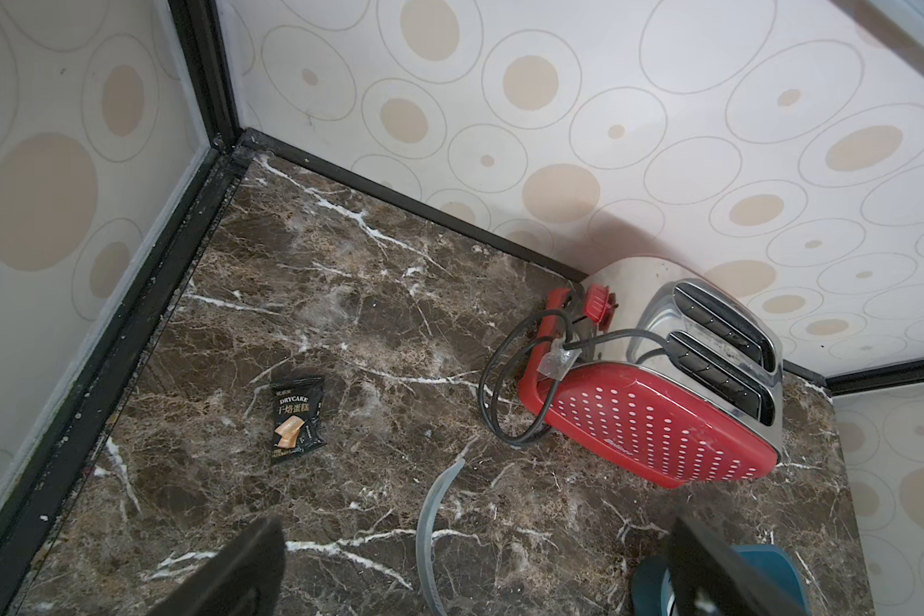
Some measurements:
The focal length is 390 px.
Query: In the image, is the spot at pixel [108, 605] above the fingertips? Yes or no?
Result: No
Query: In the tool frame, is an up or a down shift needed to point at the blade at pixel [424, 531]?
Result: Down
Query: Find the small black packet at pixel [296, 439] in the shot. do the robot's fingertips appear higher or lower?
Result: Lower
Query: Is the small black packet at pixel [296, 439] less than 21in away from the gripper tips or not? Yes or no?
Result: Yes
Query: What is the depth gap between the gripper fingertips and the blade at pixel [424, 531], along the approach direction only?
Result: 8.6in
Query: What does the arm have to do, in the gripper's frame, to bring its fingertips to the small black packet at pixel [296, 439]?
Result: 7.1in left, 7.5in down, 9.4in forward
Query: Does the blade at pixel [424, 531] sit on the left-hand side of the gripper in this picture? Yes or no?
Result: Yes
